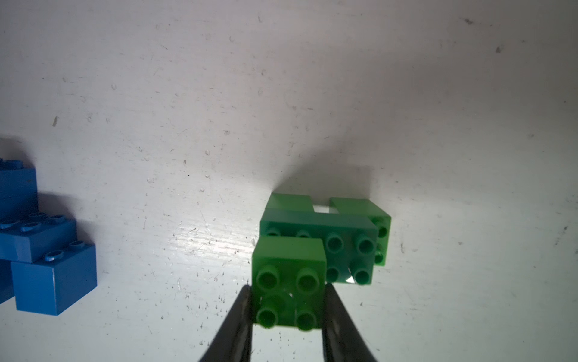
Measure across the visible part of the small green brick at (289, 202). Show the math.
Real size ≈ 3.2 cm
Edge pixels: (268, 201), (312, 204)
Size in pixels = sqrt((312 - 268)^2 + (204 - 201)^2) = 44 px
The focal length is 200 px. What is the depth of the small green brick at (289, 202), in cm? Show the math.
Depth = focal length * real size / size in pixels = 200 * 3.2 / 44 = 14.5 cm
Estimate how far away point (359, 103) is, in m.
0.15
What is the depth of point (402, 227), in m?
0.17
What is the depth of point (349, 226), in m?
0.11
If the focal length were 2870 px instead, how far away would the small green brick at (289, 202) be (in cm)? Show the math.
Depth = focal length * real size / size in pixels = 2870 * 3.2 / 44 = 208.7 cm
